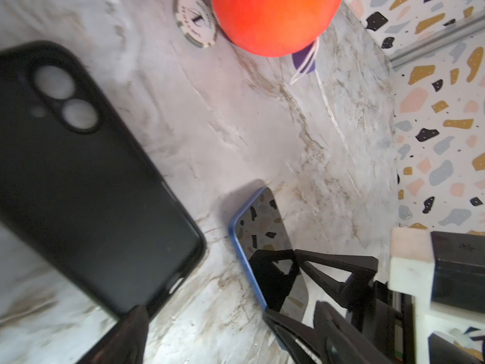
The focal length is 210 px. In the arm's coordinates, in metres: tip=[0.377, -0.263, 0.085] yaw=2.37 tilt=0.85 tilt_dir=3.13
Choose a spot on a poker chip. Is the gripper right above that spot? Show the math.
Poker chip: pixel (197, 24)
Spot straight below the gripper: (162, 280)
Gap right in the image ≈ 0.022 m
Gap up in the image ≈ 0.189 m
Image right, in the arm's axes = (cos(yaw), sin(yaw)) = (cos(2.37), sin(2.37)) = (-0.717, 0.697)
Image up, in the arm's axes = (-sin(yaw), cos(yaw)) = (-0.697, -0.717)
Move = gap right × image right + gap up × image up = 0.022 × (-0.717, 0.697) + 0.189 × (-0.697, -0.717) = (-0.148, -0.120) m
Goal = tip + move = (0.377, -0.263) + (-0.148, -0.120) = (0.229, -0.383) m
Distance to move = √((-0.148)² + (-0.120)²) = 0.191 m
Lined up (within 0.02 m)? 0.191 ≥ 0.02, so no
